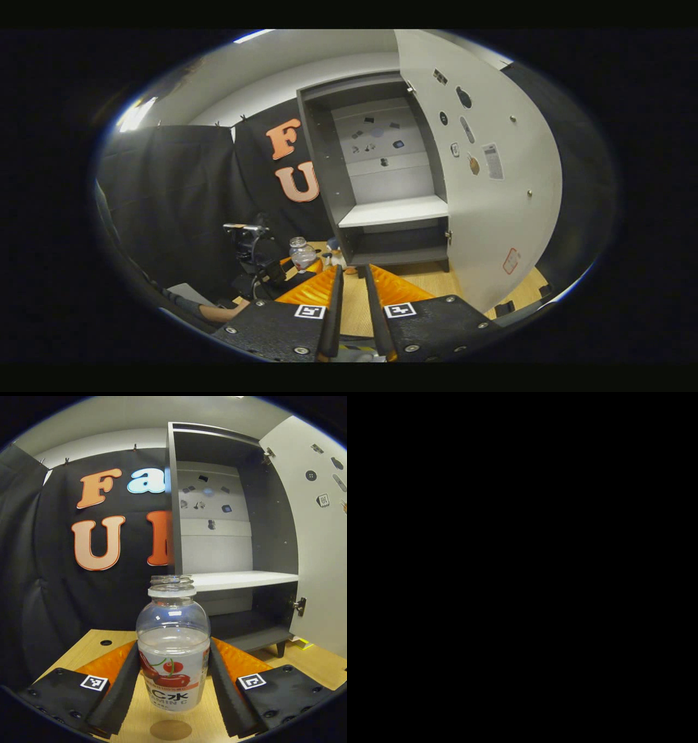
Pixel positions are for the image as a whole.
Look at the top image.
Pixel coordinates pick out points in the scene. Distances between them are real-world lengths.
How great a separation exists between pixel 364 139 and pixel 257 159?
0.834 m

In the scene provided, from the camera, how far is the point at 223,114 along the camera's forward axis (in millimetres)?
1260

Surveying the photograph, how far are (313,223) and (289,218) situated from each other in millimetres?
202

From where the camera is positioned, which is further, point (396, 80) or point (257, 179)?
point (257, 179)

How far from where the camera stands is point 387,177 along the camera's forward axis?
0.891 metres

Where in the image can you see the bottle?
(301, 253)

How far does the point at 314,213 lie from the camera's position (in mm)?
1238

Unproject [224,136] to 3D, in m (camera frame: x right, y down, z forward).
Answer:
(-1.042, -0.608, 1.084)

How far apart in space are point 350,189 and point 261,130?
923mm

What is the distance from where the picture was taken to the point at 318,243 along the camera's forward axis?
121.7cm

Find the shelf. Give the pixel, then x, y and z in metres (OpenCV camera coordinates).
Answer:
(396,211), at (0.179, 0.047, 0.667)

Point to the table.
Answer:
[431,282]

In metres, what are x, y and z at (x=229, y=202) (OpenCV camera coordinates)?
(-0.905, 0.020, 1.091)

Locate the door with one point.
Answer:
(490,190)

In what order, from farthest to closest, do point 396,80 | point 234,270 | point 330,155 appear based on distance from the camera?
point 234,270 → point 330,155 → point 396,80

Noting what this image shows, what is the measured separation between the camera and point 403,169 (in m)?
0.869

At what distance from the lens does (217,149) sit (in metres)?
1.028

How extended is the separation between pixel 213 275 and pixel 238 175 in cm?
85.8

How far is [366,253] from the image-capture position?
0.754 meters

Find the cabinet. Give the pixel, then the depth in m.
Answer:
[382,174], 0.893 m

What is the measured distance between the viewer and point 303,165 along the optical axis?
114.3cm

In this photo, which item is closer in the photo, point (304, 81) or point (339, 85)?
point (339, 85)
